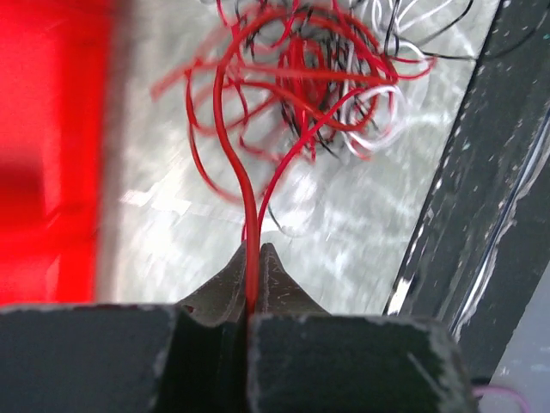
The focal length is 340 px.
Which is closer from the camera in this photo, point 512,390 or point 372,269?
point 372,269

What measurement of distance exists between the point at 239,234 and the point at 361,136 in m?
0.109

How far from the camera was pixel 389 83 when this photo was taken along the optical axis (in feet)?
0.710

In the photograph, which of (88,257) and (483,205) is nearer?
(88,257)

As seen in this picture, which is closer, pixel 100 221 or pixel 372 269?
pixel 100 221

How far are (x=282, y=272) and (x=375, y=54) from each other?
0.167m

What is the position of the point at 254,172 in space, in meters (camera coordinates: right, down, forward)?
(-0.013, -0.025, 0.231)

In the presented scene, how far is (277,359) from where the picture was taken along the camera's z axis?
0.102 ft

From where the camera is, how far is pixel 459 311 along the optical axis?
0.277 metres

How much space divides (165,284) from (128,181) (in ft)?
0.263

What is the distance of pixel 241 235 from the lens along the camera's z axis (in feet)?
0.799

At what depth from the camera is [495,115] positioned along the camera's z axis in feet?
0.769

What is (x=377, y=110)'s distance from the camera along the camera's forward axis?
0.226 metres

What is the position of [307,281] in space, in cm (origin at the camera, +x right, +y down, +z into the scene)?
(2.6, 5.6, 26.0)

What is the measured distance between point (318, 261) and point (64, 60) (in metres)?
0.199

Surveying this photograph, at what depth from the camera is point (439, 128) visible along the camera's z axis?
0.769 ft

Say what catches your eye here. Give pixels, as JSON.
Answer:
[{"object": "cables", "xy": [296, 70]}]

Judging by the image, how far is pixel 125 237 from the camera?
0.236 m
